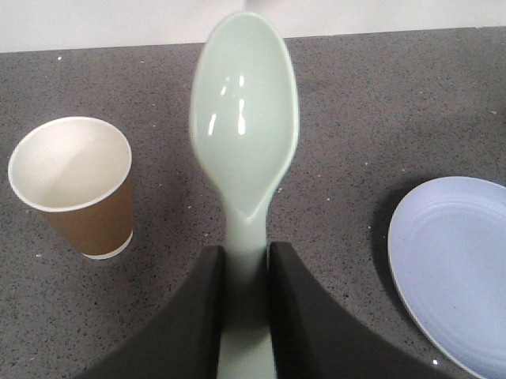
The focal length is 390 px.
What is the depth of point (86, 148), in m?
0.334
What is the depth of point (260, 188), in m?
0.119
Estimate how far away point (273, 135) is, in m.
0.121
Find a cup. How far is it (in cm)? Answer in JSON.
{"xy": [75, 185], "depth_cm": 35.0}
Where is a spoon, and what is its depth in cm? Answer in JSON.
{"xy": [244, 134], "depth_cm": 12.1}
